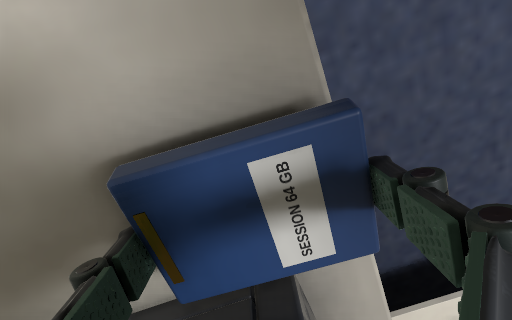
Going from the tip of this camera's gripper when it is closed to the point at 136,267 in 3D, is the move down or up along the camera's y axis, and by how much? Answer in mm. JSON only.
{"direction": "down", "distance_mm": 21}

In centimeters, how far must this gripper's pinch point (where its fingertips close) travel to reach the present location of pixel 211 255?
3.2

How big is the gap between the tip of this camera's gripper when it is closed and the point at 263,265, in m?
0.030

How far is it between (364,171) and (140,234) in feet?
0.372

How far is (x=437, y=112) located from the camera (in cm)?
96.5

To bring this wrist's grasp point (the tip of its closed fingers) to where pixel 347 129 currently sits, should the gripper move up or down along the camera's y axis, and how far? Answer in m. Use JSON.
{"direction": "up", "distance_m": 0.044}

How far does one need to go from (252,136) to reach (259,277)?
0.281ft

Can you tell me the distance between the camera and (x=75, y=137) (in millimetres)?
176

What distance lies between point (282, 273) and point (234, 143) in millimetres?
85

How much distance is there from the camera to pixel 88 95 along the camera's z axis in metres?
0.166

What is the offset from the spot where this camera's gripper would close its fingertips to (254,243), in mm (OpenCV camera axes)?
(-1, 13, 3)

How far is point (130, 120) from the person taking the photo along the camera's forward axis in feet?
0.570

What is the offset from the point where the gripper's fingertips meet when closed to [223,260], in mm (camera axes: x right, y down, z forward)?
(-18, 24, 7)

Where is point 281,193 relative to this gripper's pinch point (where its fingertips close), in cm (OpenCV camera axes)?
(1.2, -1.4, -1.2)

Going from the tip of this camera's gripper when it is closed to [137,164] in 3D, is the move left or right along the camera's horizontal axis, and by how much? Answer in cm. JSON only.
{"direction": "left", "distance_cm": 5.7}

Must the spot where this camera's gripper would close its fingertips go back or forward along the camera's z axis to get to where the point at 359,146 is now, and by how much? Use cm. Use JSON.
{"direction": "back", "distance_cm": 2.0}

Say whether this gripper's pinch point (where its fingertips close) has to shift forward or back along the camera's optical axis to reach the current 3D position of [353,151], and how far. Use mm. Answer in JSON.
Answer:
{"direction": "back", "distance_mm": 19}

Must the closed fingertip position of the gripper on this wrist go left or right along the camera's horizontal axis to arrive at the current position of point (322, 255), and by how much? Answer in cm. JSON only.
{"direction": "right", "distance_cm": 3.6}

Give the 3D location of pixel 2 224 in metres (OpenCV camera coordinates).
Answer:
(-0.155, 0.040, 0.199)

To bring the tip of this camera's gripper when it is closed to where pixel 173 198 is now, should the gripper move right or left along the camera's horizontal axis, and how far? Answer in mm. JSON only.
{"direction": "left", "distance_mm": 39}
